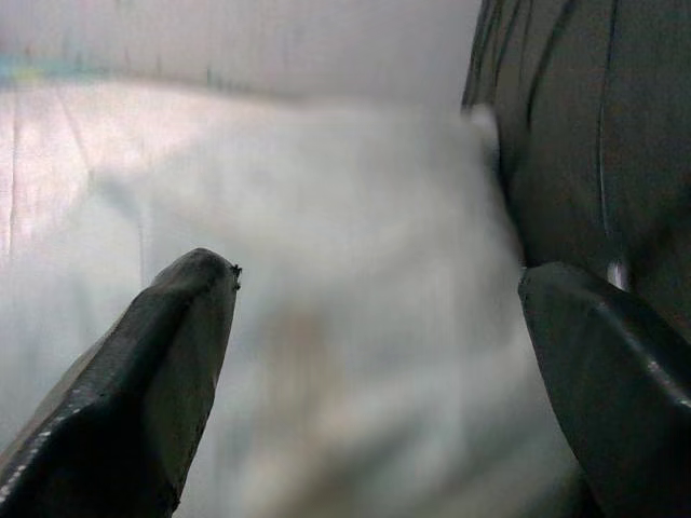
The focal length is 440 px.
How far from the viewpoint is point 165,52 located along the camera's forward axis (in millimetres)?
914

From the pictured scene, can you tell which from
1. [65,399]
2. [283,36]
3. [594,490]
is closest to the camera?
[65,399]

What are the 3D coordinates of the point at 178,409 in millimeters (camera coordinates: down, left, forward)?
(25, 27, 71)

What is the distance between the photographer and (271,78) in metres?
0.926

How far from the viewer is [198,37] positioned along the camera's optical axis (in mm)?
905

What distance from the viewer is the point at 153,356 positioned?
0.063 metres

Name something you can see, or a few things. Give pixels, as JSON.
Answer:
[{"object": "dark headboard", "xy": [584, 131]}]

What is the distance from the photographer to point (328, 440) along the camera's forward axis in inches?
5.22

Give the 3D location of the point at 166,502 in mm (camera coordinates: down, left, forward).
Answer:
(39, 28, 70)

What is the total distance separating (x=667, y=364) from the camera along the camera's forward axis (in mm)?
62

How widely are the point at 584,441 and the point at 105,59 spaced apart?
1.103 m

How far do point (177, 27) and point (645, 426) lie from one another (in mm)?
1049

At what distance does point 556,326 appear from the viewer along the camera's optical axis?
0.286ft

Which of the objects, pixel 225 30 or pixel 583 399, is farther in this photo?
pixel 225 30

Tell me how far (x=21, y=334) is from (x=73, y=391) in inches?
5.59

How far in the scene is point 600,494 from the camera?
74 millimetres

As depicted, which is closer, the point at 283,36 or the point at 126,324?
the point at 126,324

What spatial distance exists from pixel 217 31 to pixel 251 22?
7.3 cm
